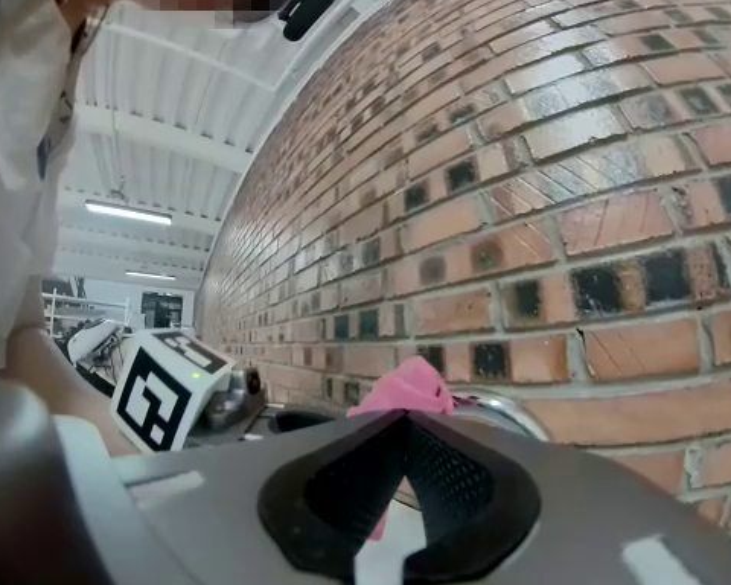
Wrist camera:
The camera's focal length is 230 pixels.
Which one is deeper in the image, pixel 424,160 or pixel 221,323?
pixel 221,323
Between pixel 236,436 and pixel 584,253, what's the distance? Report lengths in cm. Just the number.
31.2
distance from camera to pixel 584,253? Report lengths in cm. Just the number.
15.7
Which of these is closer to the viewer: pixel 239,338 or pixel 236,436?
pixel 236,436
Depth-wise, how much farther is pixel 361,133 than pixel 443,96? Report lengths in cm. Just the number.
17.0
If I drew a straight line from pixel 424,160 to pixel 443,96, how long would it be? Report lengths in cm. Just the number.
13.4
